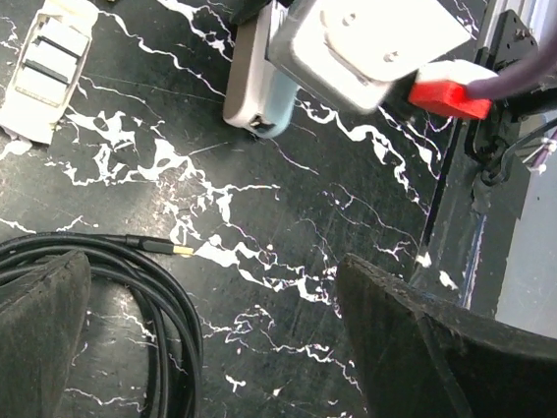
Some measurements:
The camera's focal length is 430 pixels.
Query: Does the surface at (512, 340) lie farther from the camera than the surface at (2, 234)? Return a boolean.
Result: false
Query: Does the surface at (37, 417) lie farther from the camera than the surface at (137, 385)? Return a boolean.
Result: false
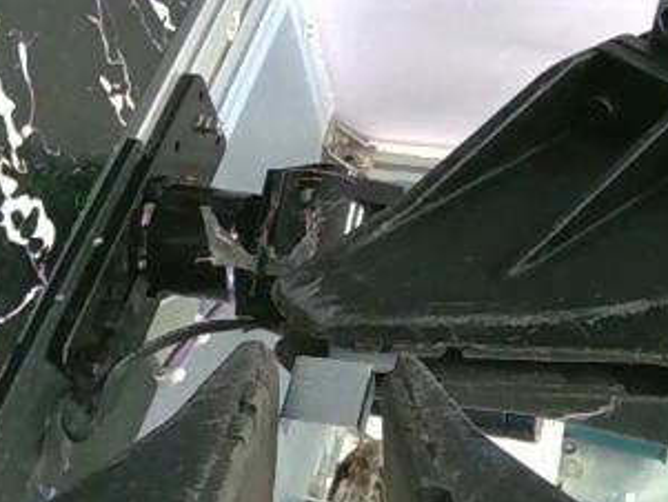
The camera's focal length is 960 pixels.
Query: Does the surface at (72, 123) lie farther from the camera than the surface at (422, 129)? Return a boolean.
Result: false
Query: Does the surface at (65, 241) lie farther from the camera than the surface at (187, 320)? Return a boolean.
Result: false
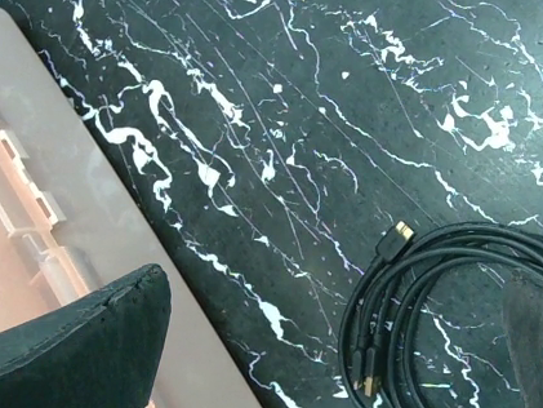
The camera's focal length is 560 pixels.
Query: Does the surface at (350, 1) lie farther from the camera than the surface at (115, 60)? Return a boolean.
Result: false
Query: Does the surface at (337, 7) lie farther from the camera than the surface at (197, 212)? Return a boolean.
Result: false
